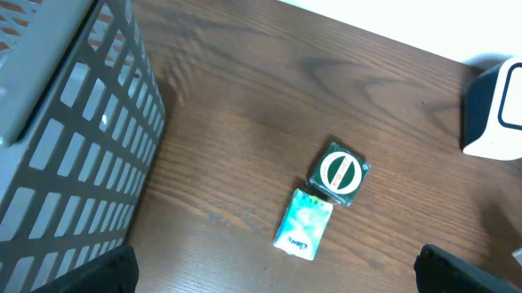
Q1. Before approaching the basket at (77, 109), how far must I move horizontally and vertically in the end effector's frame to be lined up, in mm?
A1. Left by 113 millimeters and up by 26 millimeters

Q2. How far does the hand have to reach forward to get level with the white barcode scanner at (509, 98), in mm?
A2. About 298 millimeters

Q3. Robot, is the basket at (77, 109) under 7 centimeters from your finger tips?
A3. Nope

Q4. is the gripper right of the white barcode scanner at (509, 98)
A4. Nope

